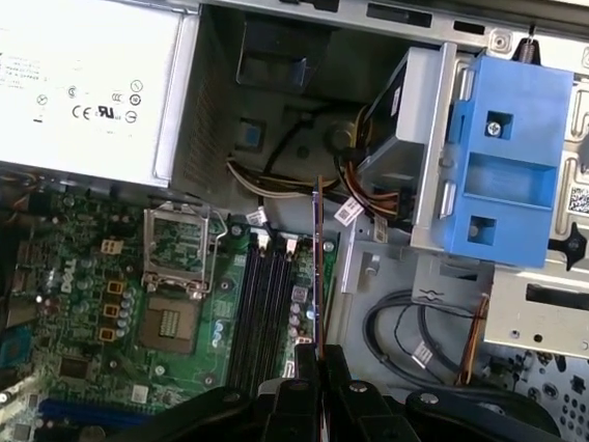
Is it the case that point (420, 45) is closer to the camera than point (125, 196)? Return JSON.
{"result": true}
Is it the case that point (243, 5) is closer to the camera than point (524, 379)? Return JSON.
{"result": true}
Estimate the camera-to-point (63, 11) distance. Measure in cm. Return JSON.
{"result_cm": 17.6}
